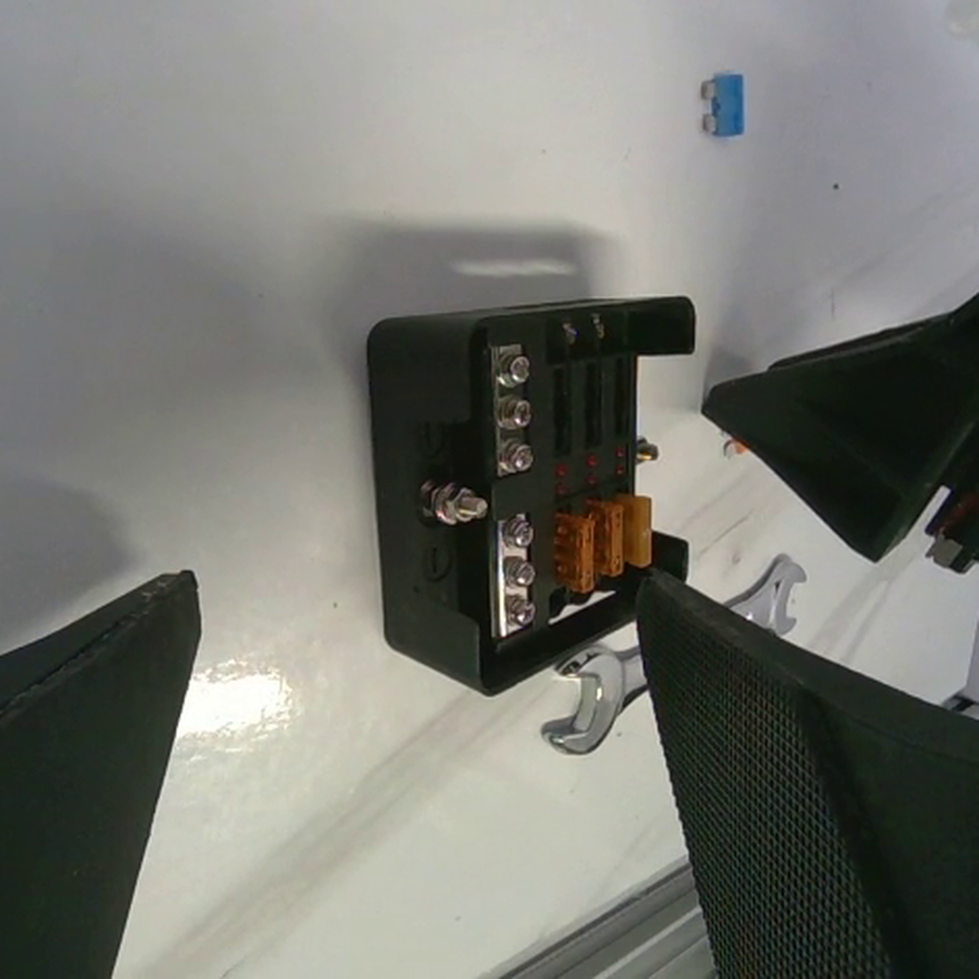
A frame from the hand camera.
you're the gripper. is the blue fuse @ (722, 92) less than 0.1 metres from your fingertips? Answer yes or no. No
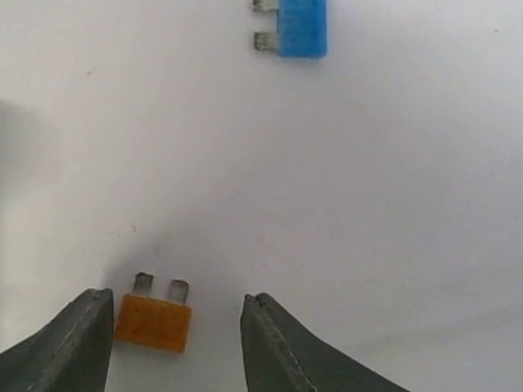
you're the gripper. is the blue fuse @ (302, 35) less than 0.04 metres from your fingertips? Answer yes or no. No
